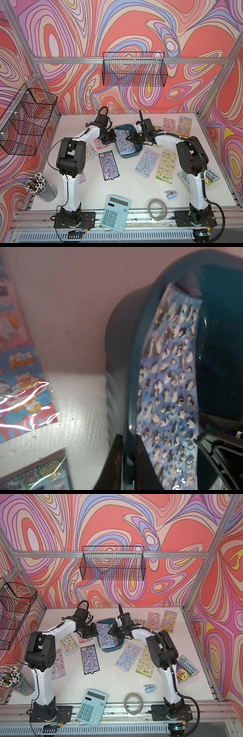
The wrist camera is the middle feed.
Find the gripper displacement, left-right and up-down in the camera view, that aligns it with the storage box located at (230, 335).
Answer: 11.0 cm to the right and 5.0 cm up
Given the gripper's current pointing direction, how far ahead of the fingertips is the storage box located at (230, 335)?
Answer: 8.0 cm
